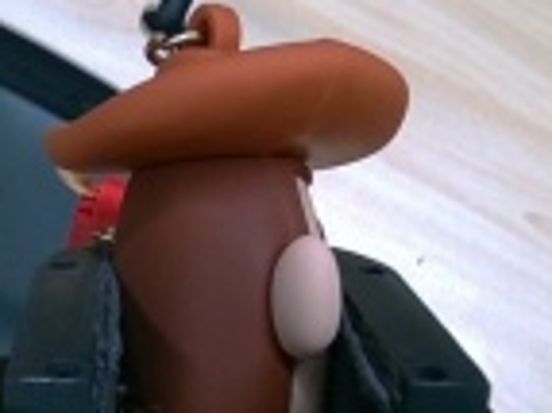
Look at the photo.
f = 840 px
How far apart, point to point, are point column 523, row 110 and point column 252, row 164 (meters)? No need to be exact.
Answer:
Somewhere around 0.31 m.
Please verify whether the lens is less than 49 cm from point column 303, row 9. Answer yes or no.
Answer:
yes
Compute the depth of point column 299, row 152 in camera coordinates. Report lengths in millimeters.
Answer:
Maybe 98 mm.
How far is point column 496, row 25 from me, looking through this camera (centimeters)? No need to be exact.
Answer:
Approximately 39 cm.
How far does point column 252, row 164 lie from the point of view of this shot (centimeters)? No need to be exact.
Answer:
Its depth is about 10 cm.
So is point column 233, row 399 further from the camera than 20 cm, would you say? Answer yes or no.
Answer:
no
